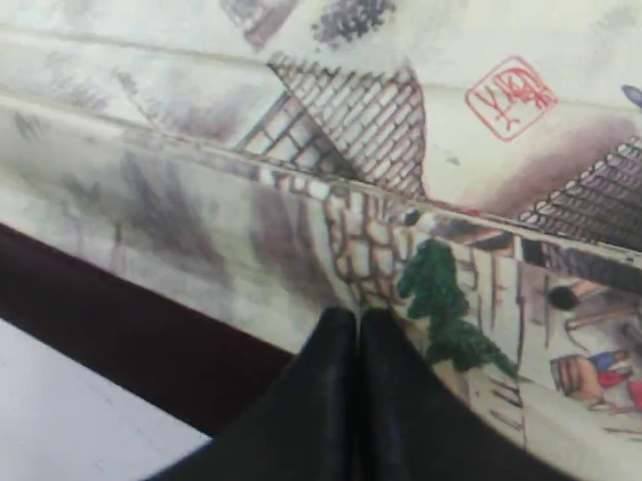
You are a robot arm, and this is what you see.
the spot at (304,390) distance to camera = 3 inches
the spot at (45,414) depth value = 6 inches
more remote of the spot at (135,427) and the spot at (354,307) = The spot at (135,427)
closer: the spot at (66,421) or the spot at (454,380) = The spot at (454,380)
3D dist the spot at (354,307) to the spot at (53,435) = 4 inches
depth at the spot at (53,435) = 6 inches
